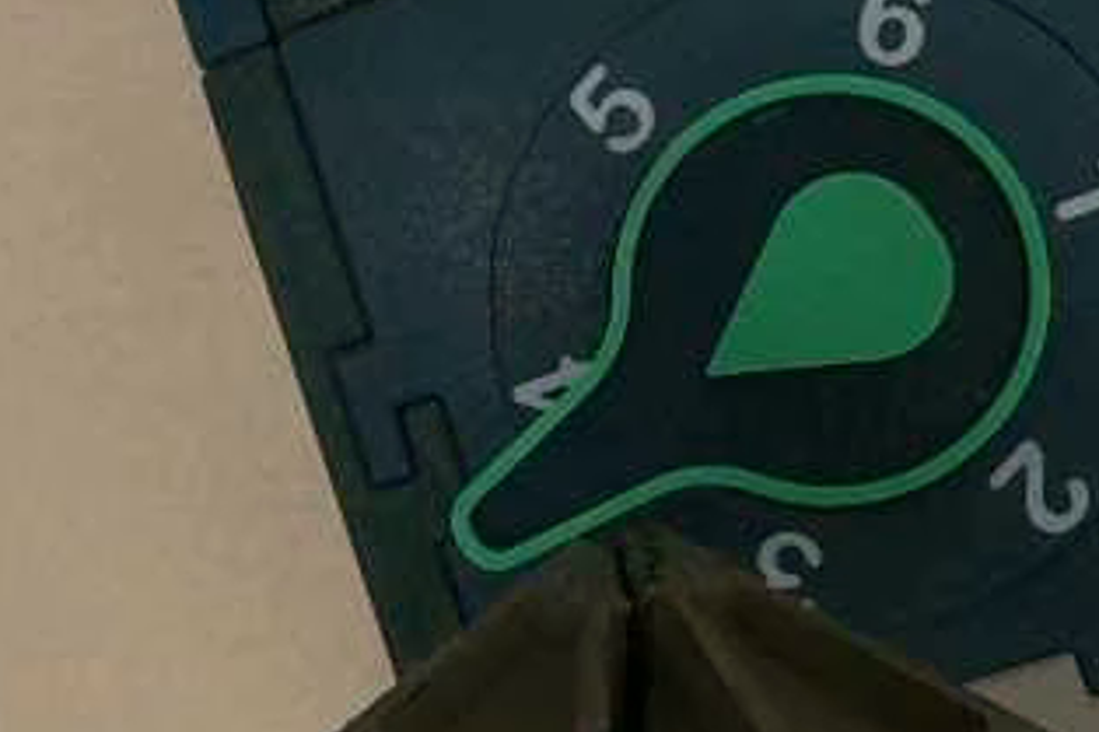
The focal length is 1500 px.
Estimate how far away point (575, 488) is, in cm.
16.6
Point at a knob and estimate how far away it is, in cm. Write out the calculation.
Location: (827, 323)
Edge pixels: (613, 277), (950, 472)
Size in pixels = sqrt((950 - 613)**2 + (472 - 277)**2) = 389 px
Actual size ~ 3.7 cm
Distance from the camera = focal length * actual size / size in pixels = 1500 * 3.7 / 389 = 14.3 cm
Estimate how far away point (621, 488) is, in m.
0.17
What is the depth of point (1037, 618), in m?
0.16
